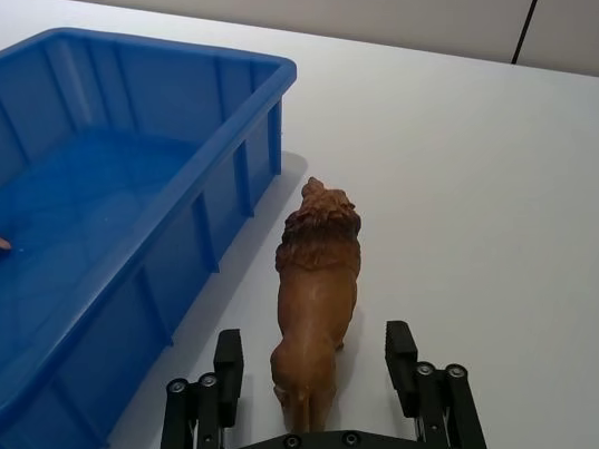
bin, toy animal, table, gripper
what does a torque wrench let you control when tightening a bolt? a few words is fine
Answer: how tight it gets
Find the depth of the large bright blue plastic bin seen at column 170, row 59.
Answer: about 29cm
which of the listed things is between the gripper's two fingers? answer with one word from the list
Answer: toy animal
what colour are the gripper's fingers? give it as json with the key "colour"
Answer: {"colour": "black"}
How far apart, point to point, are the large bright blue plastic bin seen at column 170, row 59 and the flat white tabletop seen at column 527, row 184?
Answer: about 25cm
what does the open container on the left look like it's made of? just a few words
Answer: hard plastic
